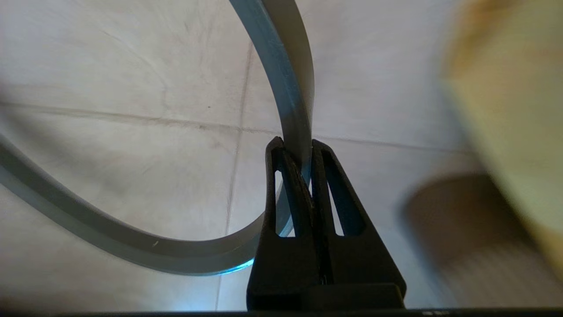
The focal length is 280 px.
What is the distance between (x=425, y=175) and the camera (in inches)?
13.13

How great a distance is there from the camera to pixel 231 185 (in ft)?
1.033

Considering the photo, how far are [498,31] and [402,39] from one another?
69mm

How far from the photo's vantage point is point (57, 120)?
24.2cm

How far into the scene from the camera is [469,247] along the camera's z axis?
261 mm

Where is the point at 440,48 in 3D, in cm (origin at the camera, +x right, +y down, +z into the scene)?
(14.0, -9.8, 24.7)

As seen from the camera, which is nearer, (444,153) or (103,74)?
(103,74)

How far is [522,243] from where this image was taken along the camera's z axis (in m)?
0.244

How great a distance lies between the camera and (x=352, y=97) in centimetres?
26.7

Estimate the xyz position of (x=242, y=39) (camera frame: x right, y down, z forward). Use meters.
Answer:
(-0.030, -0.094, 0.221)

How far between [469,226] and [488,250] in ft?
0.088

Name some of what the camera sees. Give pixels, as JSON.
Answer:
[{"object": "dark grey rim hoop", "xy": [281, 66]}]

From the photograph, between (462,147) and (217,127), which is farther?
(462,147)

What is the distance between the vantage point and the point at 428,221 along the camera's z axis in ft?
0.994

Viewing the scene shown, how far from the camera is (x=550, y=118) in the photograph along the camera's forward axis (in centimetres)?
17.9

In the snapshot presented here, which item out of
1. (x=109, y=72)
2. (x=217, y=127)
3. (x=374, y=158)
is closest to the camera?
(x=109, y=72)

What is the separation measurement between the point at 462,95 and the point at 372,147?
0.107 meters

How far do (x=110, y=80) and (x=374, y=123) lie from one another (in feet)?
0.799
